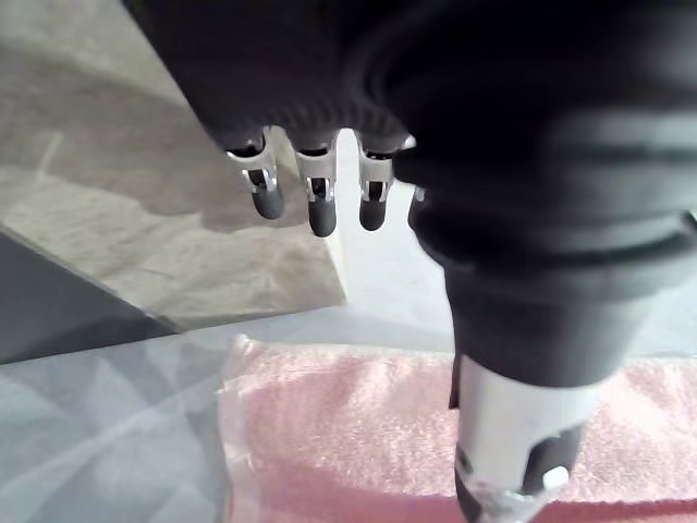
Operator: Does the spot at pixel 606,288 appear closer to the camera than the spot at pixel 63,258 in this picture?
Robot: yes
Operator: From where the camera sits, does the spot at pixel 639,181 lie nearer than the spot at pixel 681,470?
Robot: yes
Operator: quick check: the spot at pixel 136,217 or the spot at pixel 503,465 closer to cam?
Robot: spot at pixel 503,465
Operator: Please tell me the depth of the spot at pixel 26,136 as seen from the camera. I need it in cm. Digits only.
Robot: 11.1
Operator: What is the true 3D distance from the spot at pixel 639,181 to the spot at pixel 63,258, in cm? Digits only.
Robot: 23.6
